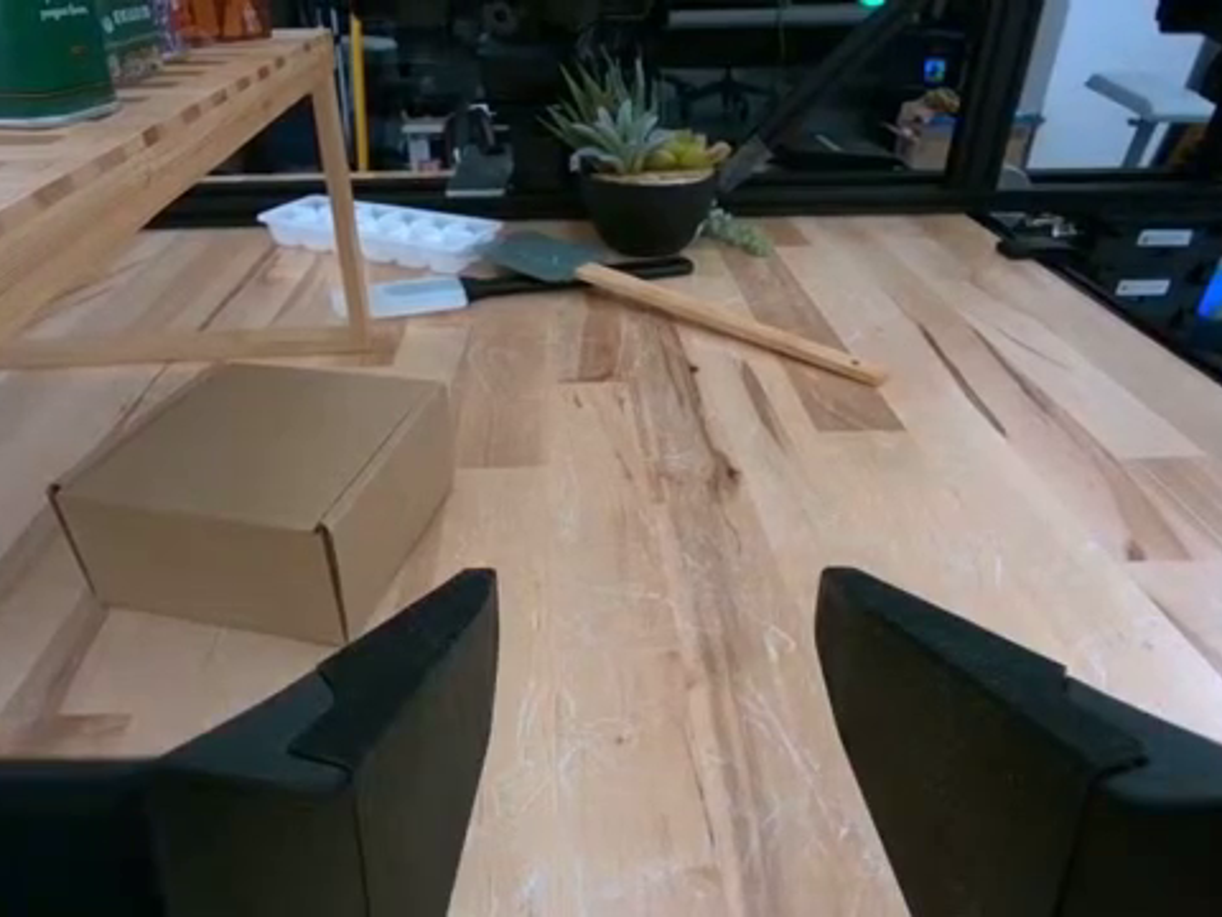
Suppose the planner mirrors the frame horizontally. Which side, left or right, holds the white ice-cube tray at 413,238? Return JSON.
Answer:
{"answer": "right"}
If the small cardboard box at 248,510 were pushed sideways toward the image's middle, would it go right or left? Return JSON.
Answer:
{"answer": "right"}
If the photo were flipped horizontally, which side would the small cardboard box at 248,510 be on, right or left? Return JSON.
Answer:
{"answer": "right"}
